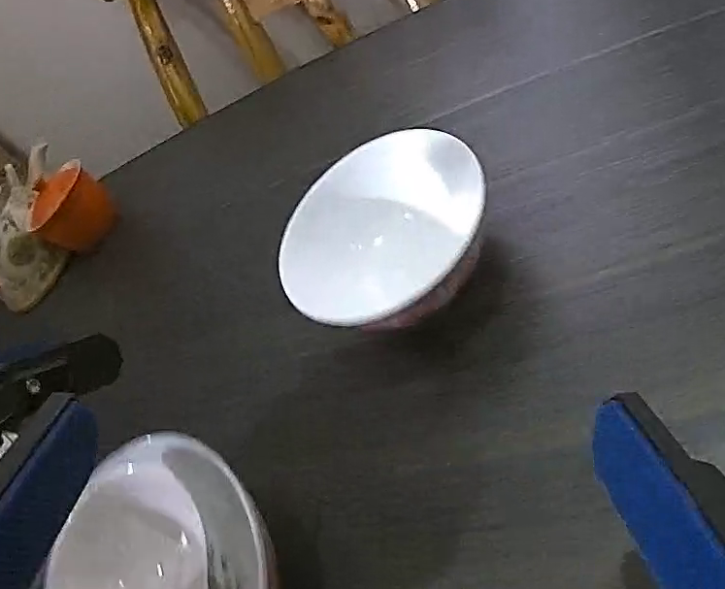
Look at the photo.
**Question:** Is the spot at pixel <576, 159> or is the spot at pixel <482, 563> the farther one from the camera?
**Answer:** The spot at pixel <576, 159>.

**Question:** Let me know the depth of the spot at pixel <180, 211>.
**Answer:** 48.5 centimeters.

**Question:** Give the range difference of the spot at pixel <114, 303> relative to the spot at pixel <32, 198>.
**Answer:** -8.9 centimeters.

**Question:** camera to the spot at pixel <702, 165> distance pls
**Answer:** 26.4 centimeters.

